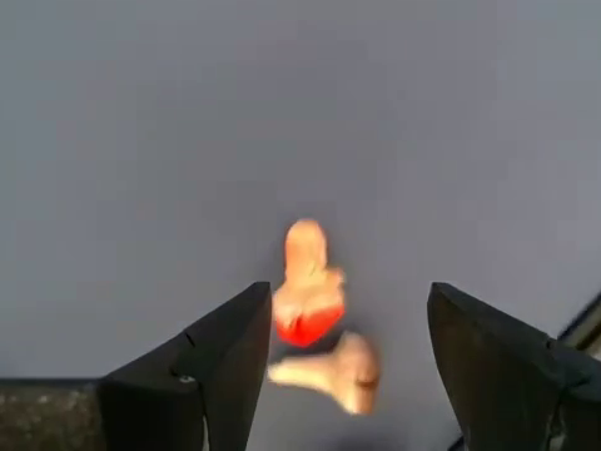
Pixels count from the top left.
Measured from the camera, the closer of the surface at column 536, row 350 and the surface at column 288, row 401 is the surface at column 536, row 350.
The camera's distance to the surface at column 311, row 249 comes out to 137 mm.
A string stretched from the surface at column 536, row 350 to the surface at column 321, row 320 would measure 77 mm.
